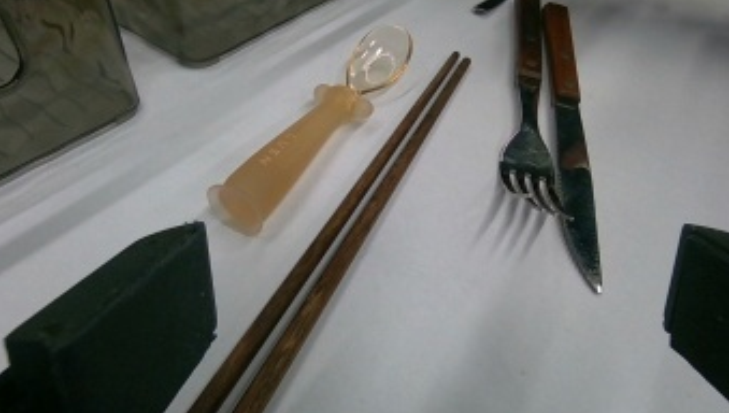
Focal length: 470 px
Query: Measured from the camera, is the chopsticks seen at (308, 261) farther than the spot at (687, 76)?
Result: No.
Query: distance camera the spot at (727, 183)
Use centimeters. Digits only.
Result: 20.6
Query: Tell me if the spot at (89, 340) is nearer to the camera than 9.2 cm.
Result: Yes.
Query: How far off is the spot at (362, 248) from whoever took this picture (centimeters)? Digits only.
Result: 16.3
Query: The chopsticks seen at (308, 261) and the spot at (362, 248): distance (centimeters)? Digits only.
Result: 2.0
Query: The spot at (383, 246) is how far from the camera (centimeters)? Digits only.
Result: 16.4
